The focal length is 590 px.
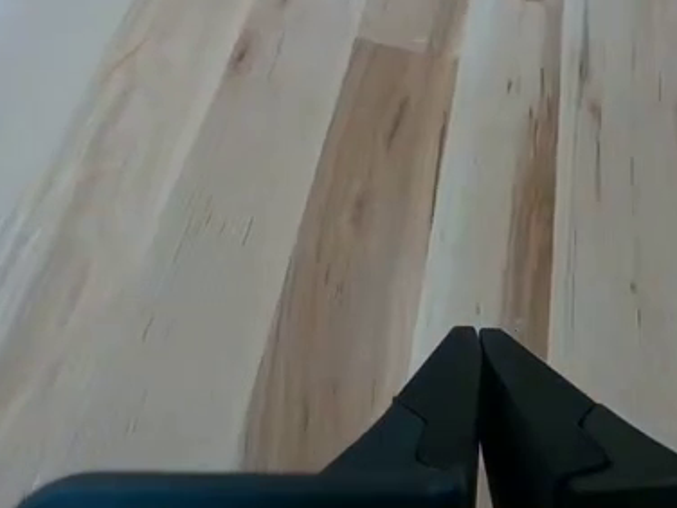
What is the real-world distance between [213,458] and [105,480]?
13.8 cm

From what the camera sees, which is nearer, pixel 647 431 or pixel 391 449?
pixel 391 449

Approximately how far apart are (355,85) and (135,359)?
5.00 inches

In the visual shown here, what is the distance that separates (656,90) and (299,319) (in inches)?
7.25

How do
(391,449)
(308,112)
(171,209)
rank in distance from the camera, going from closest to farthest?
(391,449)
(171,209)
(308,112)

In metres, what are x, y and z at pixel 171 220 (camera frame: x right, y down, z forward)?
(-0.053, -0.011, 0.200)

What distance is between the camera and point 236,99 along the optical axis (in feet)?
0.738

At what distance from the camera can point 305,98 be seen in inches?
8.92

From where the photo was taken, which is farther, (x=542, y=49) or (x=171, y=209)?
(x=542, y=49)

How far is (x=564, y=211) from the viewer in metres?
0.207

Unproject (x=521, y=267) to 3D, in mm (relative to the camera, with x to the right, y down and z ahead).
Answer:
(64, 5, 196)

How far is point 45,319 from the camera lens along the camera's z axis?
0.605ft

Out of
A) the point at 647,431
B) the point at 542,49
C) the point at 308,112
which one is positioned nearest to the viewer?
the point at 647,431

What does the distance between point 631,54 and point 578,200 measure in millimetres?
90

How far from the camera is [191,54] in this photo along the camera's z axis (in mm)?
234

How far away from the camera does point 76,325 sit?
0.184 meters

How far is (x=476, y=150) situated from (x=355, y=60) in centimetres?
6.2

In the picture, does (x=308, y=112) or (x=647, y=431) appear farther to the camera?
(x=308, y=112)

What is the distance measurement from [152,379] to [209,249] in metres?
0.044

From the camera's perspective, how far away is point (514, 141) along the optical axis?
0.221m

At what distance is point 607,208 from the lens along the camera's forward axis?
0.208 meters

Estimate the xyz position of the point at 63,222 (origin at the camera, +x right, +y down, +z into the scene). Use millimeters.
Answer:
(-85, -10, 199)

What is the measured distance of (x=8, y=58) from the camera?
0.229 meters
